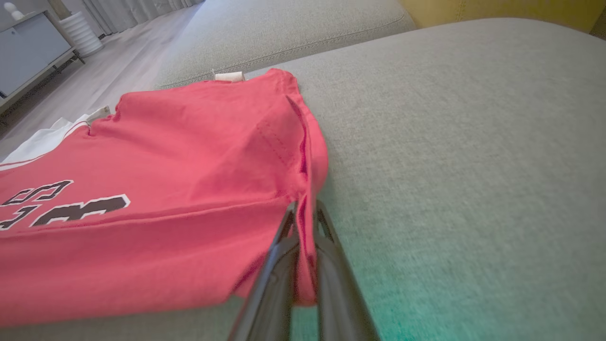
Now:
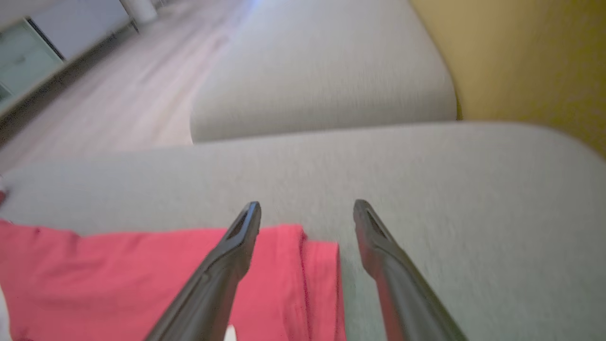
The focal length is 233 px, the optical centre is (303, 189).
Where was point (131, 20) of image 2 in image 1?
[75, 53]
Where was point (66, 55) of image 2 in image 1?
[8, 94]
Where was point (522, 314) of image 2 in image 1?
[553, 105]
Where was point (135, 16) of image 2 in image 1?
[79, 49]
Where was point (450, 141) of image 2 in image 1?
[426, 31]
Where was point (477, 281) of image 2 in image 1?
[498, 93]
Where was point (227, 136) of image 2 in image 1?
hidden
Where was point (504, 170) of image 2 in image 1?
[484, 33]
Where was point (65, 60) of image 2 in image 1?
[7, 99]
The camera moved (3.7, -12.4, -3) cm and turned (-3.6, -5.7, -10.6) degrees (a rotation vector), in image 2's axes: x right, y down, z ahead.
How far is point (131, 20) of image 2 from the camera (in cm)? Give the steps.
Match in image 1: (75, 53)
Lens distortion: too large to triangulate
Estimated depth ≈ 224.4 cm
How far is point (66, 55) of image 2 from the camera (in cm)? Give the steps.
Match in image 1: (8, 94)
Lens distortion: too large to triangulate
Estimated depth ≈ 166.7 cm
